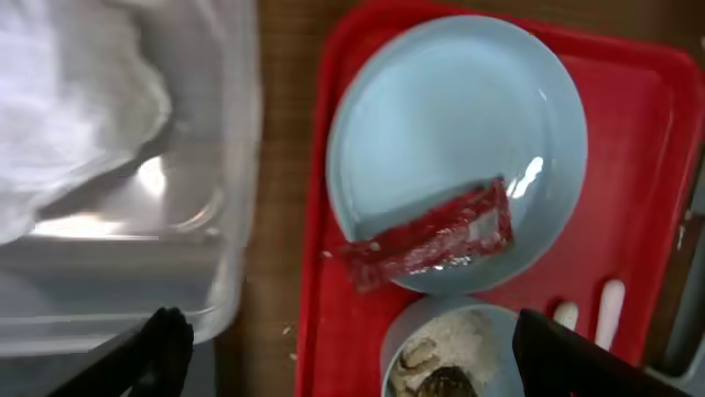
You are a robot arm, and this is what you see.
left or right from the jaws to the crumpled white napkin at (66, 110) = left
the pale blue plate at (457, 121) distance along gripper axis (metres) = 0.179
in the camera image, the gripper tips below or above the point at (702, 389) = above
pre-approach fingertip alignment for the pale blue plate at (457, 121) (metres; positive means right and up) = +0.074, +0.011
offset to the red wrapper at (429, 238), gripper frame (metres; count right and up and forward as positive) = +0.050, -0.054, +0.129
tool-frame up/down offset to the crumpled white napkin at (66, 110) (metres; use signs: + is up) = +0.035
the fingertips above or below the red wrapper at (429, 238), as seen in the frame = below
